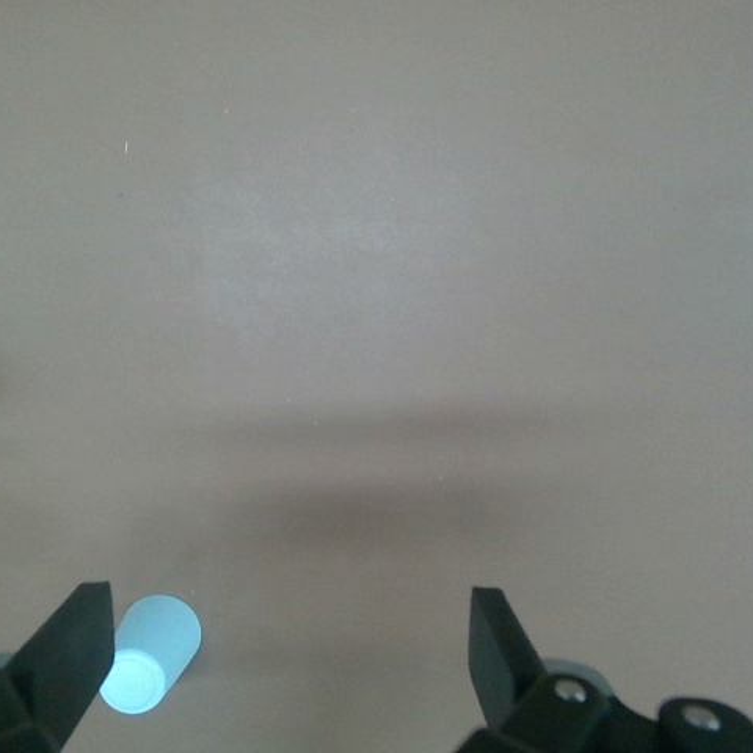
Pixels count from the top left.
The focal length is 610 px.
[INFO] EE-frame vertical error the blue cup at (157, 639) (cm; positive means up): -20.2
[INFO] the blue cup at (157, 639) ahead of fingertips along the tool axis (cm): 33.1
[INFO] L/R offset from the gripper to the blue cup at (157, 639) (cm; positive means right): -14.0
